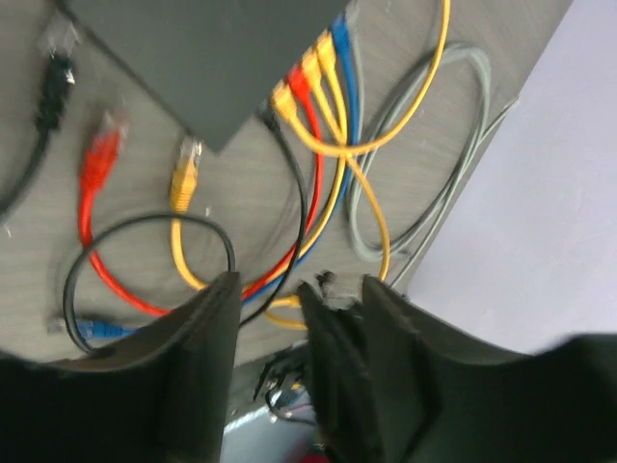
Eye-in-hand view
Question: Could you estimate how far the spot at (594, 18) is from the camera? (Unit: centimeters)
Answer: 57.2 centimeters

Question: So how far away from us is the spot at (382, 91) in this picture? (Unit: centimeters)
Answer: 33.8 centimeters

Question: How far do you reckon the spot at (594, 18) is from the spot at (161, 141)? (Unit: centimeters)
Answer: 68.7 centimeters

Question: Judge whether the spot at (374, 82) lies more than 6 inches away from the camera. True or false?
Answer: true

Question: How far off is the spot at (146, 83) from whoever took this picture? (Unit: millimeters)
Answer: 167 millimeters

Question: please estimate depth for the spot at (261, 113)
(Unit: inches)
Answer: 9.3 inches

